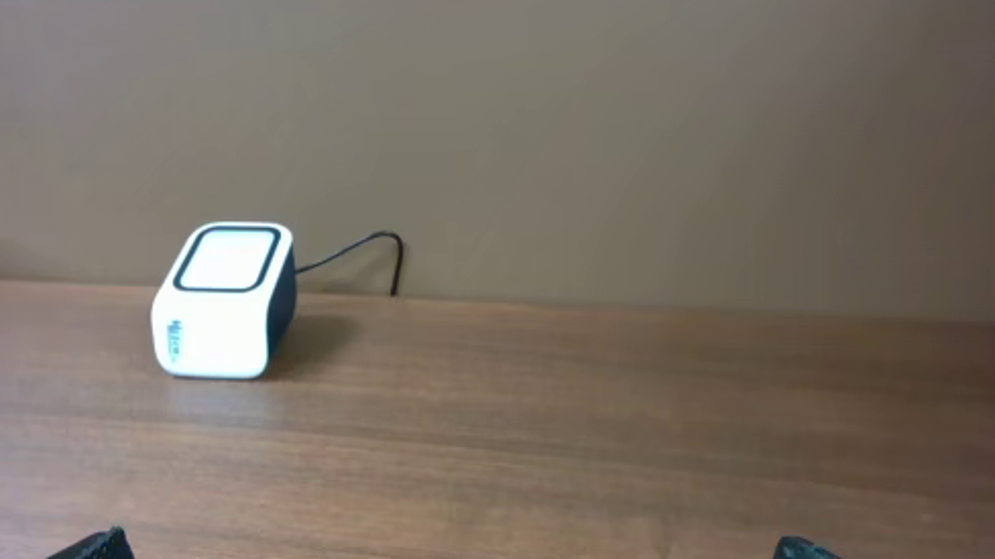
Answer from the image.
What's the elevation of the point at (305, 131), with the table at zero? The point at (305, 131) is 15.4cm above the table.
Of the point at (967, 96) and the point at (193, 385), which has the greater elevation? The one that's higher is the point at (967, 96).
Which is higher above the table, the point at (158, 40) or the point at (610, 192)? Of the point at (158, 40) and the point at (610, 192), the point at (158, 40) is higher.
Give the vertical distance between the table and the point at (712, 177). Measured up from the table, the point at (712, 177) is at 12.1cm.
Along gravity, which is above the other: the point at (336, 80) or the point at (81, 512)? Of the point at (336, 80) and the point at (81, 512), the point at (336, 80) is higher.
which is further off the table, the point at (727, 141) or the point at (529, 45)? The one that's higher is the point at (529, 45).
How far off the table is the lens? The camera is 25.6cm above the table.
